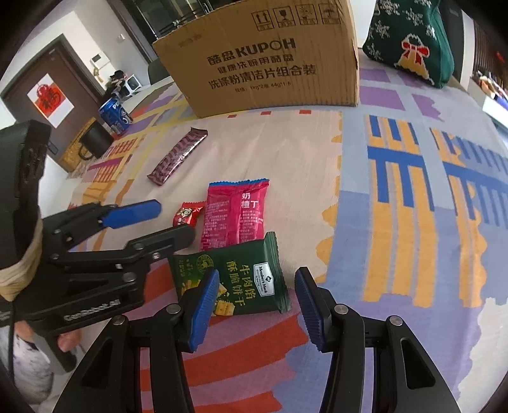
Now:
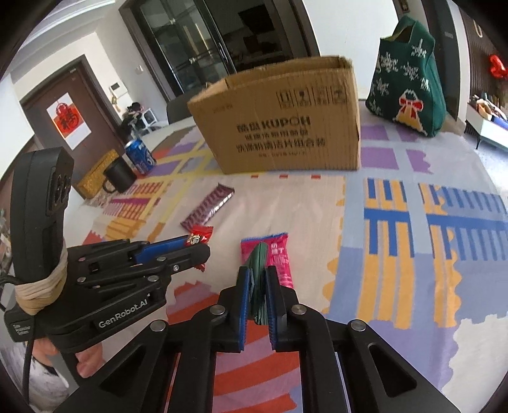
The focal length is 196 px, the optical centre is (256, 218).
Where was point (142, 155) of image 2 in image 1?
[117, 114]
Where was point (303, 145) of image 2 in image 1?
[288, 74]
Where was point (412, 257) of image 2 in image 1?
[432, 210]
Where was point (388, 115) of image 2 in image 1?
[388, 60]
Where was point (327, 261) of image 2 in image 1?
[322, 210]
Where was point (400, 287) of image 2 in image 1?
[420, 248]
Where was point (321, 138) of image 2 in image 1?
[310, 65]
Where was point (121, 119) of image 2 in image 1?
[104, 89]
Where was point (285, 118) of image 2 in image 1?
[265, 43]
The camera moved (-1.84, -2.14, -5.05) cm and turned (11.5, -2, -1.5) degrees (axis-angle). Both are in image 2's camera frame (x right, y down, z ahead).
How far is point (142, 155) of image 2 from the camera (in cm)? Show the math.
Match in image 1: (117, 114)
Lens distortion: too large to triangulate
Depth by eye ≈ 47.8 cm
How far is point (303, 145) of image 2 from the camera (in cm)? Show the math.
Match in image 1: (288, 74)
Lens distortion: too large to triangulate
Depth by eye ≈ 24.9 cm
